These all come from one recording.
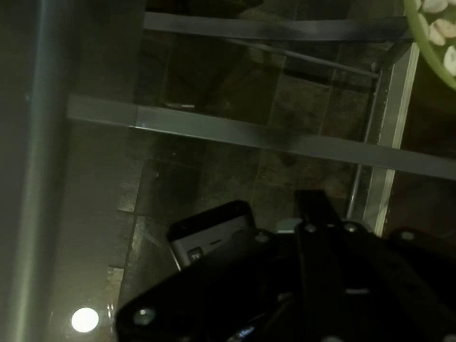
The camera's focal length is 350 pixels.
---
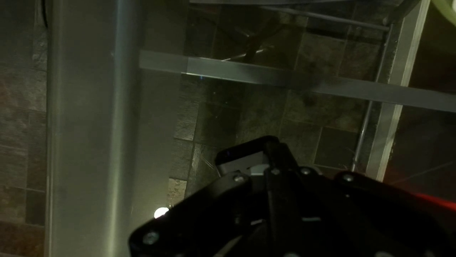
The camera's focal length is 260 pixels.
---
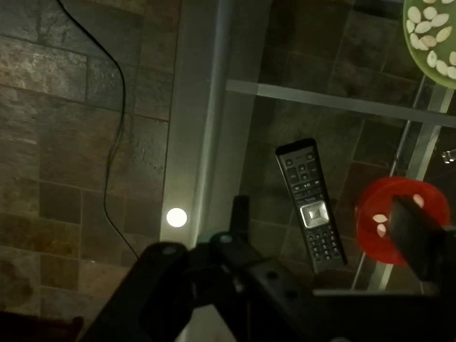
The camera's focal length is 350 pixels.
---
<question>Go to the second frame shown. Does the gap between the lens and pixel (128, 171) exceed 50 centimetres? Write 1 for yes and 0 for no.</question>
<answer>0</answer>
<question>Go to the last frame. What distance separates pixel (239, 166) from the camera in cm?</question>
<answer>48 centimetres</answer>
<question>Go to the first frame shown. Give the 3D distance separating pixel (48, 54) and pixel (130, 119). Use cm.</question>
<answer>6 centimetres</answer>
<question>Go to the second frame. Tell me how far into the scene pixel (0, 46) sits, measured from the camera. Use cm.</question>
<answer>93 centimetres</answer>
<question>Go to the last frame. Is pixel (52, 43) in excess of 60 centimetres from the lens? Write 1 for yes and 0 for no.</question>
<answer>1</answer>
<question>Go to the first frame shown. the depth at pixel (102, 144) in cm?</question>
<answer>22 centimetres</answer>
